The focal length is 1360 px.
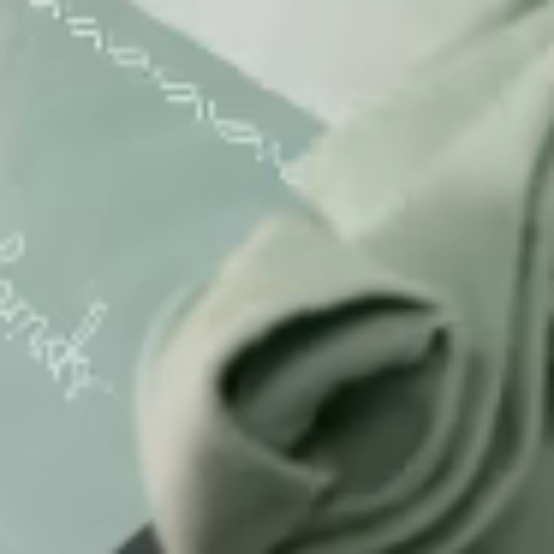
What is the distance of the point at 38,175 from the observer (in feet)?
1.83

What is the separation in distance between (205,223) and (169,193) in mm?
24

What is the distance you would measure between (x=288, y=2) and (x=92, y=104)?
120 mm

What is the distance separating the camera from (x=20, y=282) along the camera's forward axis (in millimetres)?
569

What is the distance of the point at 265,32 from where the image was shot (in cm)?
44.6

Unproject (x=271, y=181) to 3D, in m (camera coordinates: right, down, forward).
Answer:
(-0.002, -0.031, 0.444)

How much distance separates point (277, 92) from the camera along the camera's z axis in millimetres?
442

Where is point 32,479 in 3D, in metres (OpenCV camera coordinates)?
(-0.101, 0.083, 0.559)

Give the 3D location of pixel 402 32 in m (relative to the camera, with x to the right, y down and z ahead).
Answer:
(0.036, -0.071, 0.397)

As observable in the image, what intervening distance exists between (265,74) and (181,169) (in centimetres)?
5.5

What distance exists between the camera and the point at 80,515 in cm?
53.0

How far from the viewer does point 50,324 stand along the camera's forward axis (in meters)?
0.55

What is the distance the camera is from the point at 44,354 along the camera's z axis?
0.55 metres

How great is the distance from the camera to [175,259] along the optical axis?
484 millimetres

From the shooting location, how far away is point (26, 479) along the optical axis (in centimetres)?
56.3

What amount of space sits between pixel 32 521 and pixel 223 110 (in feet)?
0.66
